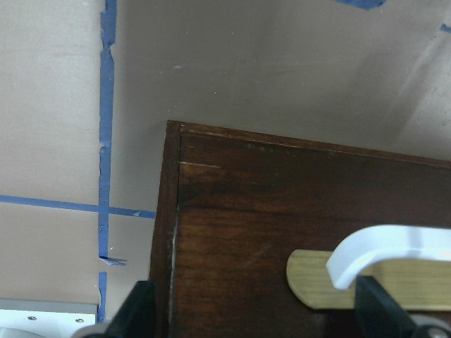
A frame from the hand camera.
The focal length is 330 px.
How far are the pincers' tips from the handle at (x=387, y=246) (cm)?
7.3 cm

